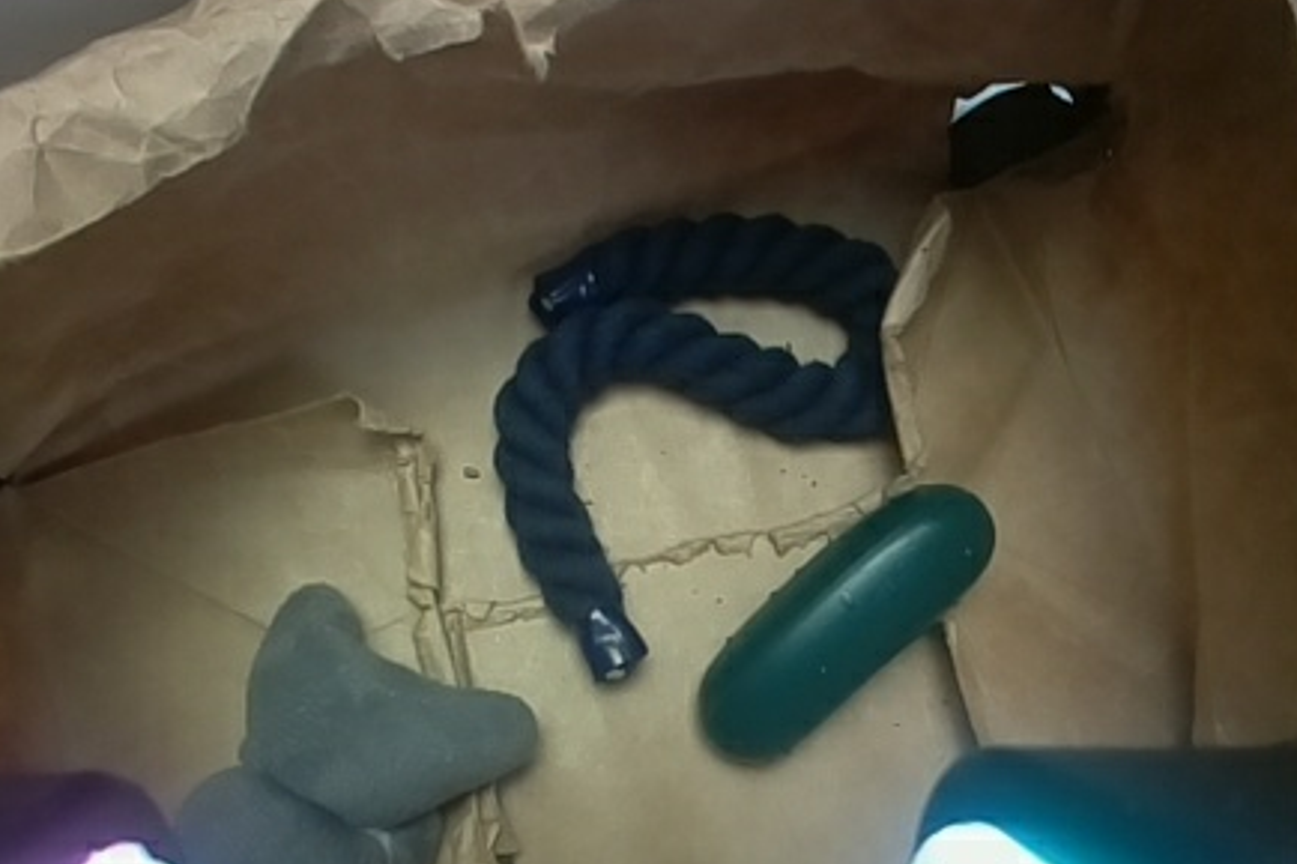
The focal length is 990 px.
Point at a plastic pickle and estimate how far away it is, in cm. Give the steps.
Location: (844, 626)
Edges: (707, 738), (979, 500)
Size in pixels = √((979 - 707)² + (738 - 500)²) = 361 px
Actual size ≈ 7.2 cm
Distance from the camera = focal length × actual size / size in pixels = 990 × 7.2 / 361 = 19.7 cm
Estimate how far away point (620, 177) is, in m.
0.218
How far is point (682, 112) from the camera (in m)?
0.210
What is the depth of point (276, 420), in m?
0.219
